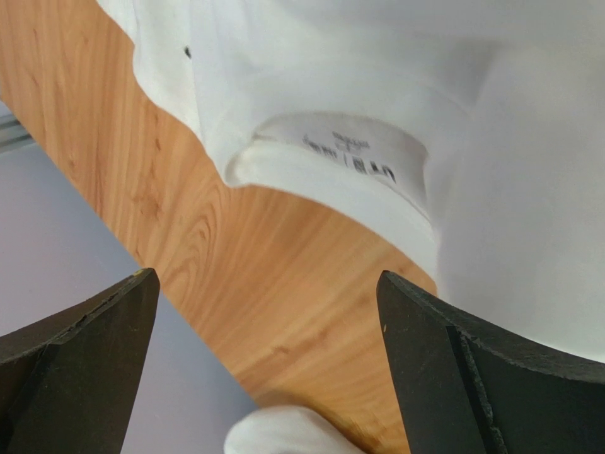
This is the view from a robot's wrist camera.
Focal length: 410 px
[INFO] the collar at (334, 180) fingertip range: 8.9 centimeters
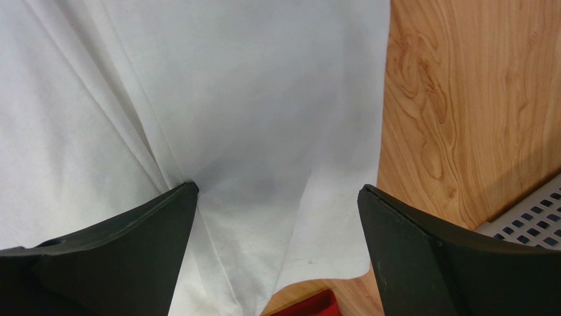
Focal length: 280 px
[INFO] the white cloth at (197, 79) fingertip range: 6.7 centimeters
